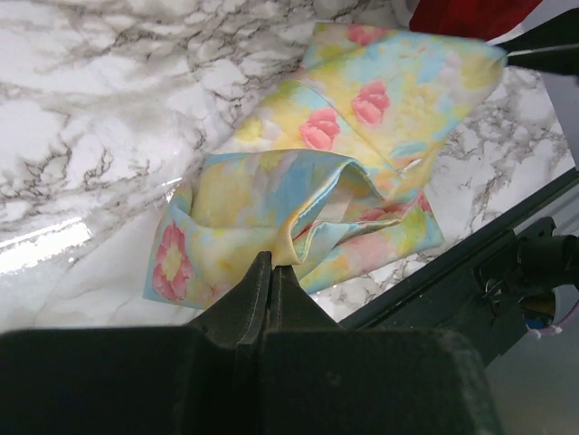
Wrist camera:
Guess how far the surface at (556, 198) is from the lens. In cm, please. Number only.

56.0

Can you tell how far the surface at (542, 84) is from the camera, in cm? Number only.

59.7

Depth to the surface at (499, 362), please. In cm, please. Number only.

43.9

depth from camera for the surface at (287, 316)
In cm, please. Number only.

8.5

